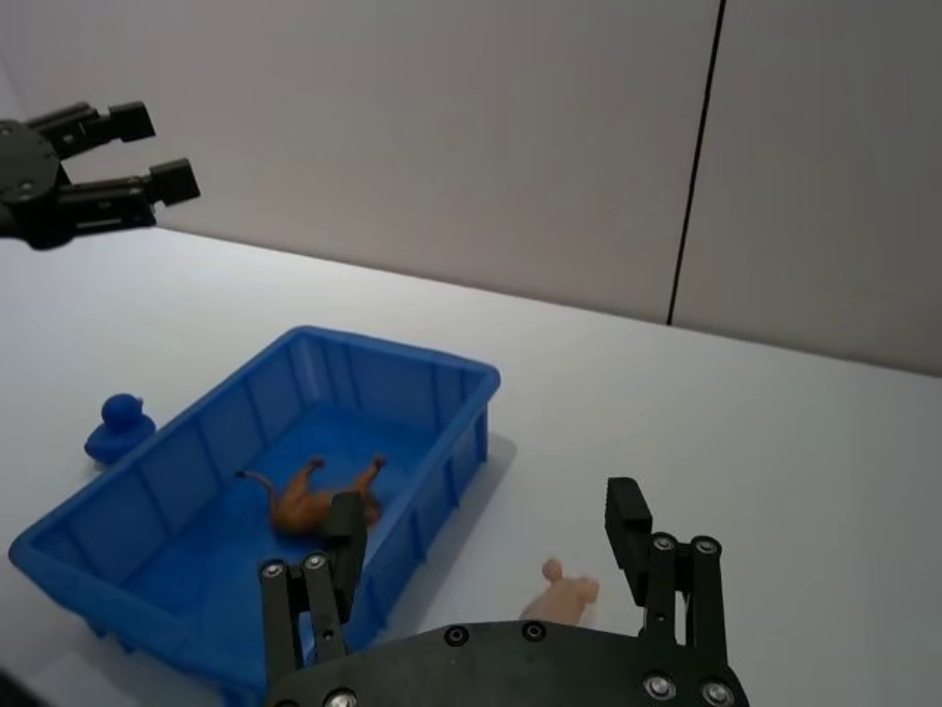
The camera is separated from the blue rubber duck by 44 cm.
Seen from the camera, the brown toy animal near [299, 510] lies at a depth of 36 cm.
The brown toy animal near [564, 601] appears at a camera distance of 29 cm.
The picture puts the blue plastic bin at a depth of 37 cm.
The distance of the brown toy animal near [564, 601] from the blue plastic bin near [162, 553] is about 26 cm.
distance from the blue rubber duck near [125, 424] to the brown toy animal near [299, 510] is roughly 18 cm
